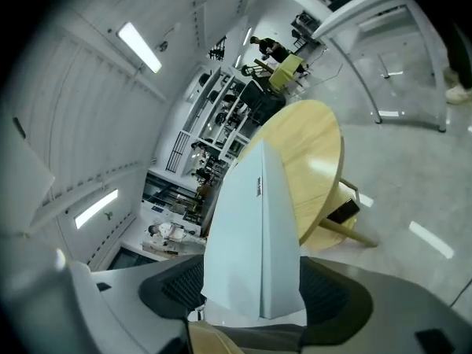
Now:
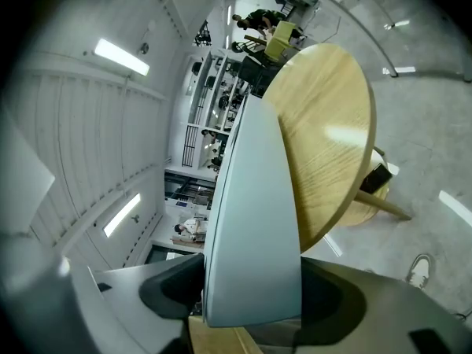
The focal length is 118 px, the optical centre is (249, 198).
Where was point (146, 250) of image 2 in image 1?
[113, 251]
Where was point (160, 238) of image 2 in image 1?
[129, 241]
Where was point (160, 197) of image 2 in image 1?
[137, 197]
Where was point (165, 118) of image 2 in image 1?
[161, 119]
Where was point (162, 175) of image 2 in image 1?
[144, 175]
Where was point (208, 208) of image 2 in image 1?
[184, 218]
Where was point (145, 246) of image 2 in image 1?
[112, 247]
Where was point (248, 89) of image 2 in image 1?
[246, 111]
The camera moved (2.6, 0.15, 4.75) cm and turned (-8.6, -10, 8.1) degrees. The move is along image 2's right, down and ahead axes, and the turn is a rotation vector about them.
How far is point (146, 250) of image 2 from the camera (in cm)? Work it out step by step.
Match in image 1: (113, 251)
Lens distortion: too large to triangulate
Depth by eye ≈ 283.5 cm
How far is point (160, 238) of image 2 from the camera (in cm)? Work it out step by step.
Match in image 1: (129, 241)
Lens distortion: too large to triangulate
Depth by eye ≈ 330.8 cm
